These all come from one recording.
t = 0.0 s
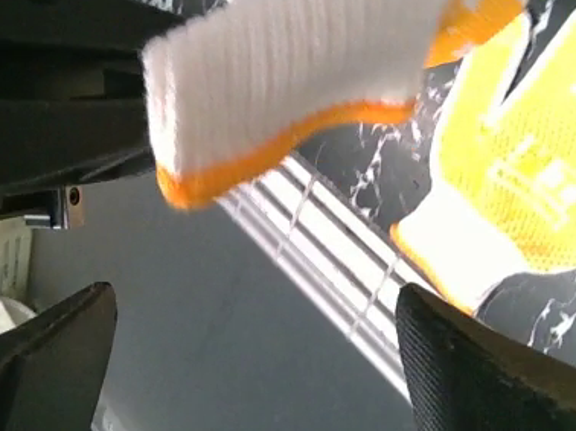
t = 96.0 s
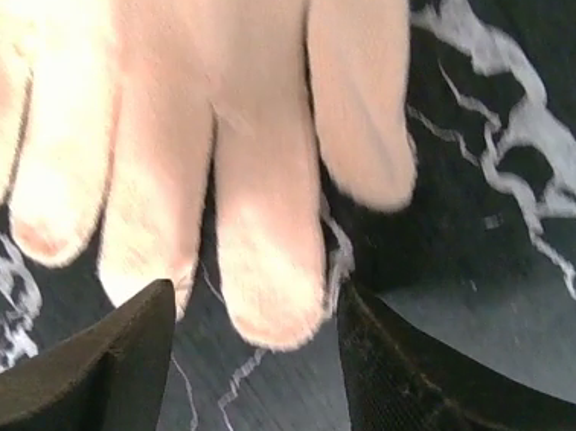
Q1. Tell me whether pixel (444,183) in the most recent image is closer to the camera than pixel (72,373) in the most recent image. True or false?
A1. false

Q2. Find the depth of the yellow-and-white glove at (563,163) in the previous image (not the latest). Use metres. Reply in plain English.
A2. The yellow-and-white glove at (563,163) in the previous image (not the latest) lies at roughly 0.340 m from the camera.

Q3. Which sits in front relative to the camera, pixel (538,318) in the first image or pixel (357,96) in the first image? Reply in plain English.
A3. Of pixel (538,318) in the first image and pixel (357,96) in the first image, the lower depth value goes to pixel (357,96) in the first image.

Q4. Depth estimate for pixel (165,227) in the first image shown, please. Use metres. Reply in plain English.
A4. Pixel (165,227) in the first image shown sits 0.612 m from the camera.

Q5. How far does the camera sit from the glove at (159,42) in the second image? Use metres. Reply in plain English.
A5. The range from the camera to the glove at (159,42) in the second image is 0.144 m.

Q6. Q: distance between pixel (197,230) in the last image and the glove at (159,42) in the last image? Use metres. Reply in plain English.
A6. The 3D distance between pixel (197,230) in the last image and the glove at (159,42) in the last image comes to 0.049 m.

